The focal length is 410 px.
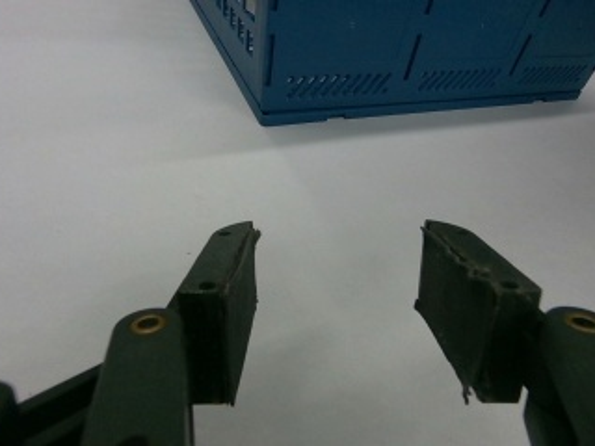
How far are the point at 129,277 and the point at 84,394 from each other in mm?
79

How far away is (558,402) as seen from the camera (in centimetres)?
5.5

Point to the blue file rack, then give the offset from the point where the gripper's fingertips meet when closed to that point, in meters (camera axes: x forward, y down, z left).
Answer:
[415, 56], offset (0.107, -0.100, -0.053)

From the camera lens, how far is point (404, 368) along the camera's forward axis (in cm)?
12.8

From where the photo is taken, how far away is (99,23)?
0.920 ft

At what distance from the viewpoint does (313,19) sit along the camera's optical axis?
0.186 metres

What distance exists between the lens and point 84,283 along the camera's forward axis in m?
0.134

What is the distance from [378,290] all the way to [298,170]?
0.073 meters

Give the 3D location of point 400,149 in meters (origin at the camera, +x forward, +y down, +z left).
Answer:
(0.218, -0.040, -0.056)

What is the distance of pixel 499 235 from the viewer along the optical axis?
18.0cm

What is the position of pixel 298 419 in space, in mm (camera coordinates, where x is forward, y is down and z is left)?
(113, 55, 0)

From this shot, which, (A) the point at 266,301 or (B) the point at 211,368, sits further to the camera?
(A) the point at 266,301

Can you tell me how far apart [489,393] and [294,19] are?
170mm

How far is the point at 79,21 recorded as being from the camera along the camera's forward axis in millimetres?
277

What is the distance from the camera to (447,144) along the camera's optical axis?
22.9cm

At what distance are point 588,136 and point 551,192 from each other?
8.9 cm

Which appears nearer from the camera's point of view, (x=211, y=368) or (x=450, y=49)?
(x=211, y=368)

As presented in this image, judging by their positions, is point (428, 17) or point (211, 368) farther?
point (428, 17)
